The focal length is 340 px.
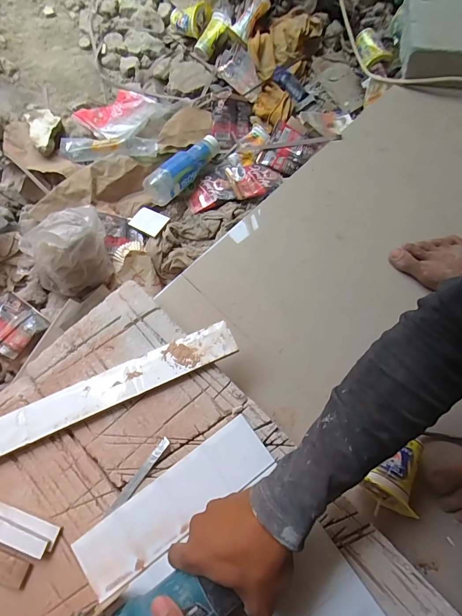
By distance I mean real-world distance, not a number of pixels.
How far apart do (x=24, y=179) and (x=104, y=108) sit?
23.6 centimetres

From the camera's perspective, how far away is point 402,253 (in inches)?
22.49

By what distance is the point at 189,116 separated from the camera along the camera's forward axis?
2.347 feet

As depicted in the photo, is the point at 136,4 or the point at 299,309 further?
the point at 136,4

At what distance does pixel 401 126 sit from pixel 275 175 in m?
0.256

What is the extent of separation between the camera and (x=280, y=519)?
0.953 ft

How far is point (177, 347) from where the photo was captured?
47.9 centimetres

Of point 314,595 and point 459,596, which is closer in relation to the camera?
point 314,595

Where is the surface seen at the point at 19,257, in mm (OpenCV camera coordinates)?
(-393, -94, 640)

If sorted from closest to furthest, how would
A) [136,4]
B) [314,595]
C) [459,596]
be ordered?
[314,595]
[459,596]
[136,4]

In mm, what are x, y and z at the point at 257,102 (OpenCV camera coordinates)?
(58, -450, 754)

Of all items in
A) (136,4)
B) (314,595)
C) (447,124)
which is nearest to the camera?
(314,595)

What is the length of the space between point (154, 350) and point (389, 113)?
0.633 metres

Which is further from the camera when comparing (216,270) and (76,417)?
(216,270)

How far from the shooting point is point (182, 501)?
0.415 meters

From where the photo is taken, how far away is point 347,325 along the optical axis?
1.821 feet

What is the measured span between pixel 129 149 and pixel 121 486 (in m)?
0.594

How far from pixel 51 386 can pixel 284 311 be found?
1.198 ft

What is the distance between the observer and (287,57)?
78.1 cm

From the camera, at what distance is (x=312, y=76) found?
83.2cm

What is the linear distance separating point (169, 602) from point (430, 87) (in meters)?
0.912

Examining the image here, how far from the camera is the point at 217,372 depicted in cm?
47.5

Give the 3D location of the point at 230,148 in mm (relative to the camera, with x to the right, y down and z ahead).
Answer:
(0, -338, 731)
